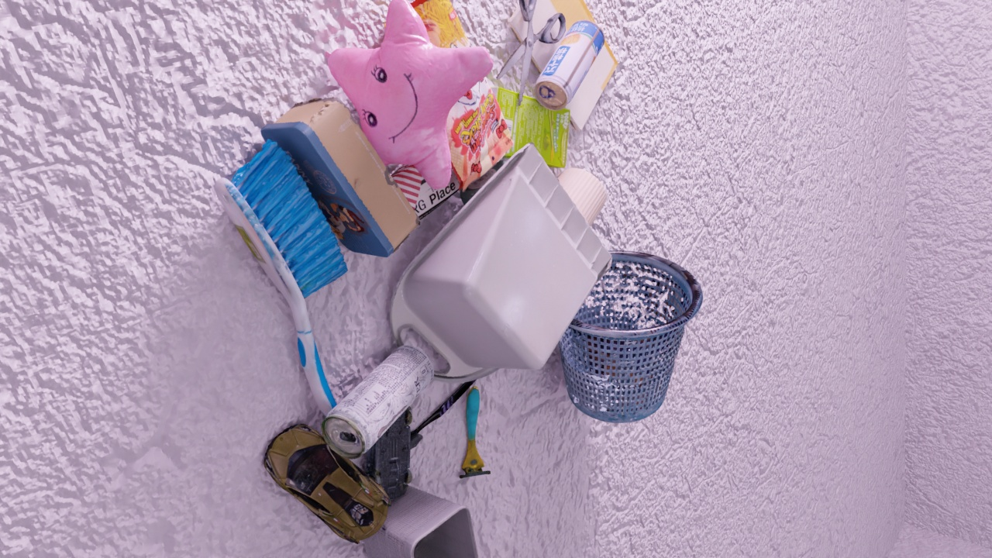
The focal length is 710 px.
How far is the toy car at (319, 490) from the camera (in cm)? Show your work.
Edge pixels: (273, 437), (380, 529)
True size ≈ 15.3 cm
Size in the image = √((380 - 273)² + (529 - 437)²) = 141 px
Depth = focal length × true size / size in the image = 710 × 15.3 / 141 = 77.0 cm
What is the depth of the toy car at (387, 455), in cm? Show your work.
Edge pixels: (399, 417), (394, 501)
True size ≈ 10.0 cm
Size in the image = √((399 - 394)² + (501 - 417)²) = 84 px
Depth = focal length × true size / size in the image = 710 × 10.0 / 84 = 84.5 cm
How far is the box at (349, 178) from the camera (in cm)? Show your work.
Edge pixels: (292, 107), (397, 248)
True size ≈ 18.1 cm
Size in the image = √((397 - 292)² + (248 - 107)²) = 176 px
Depth = focal length × true size / size in the image = 710 × 18.1 / 176 = 73.0 cm
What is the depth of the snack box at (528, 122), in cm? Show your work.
Edge pixels: (498, 87), (563, 168)
True size ≈ 14.2 cm
Size in the image = √((563 - 498)² + (168 - 87)²) = 104 px
Depth = focal length × true size / size in the image = 710 × 14.2 / 104 = 96.9 cm
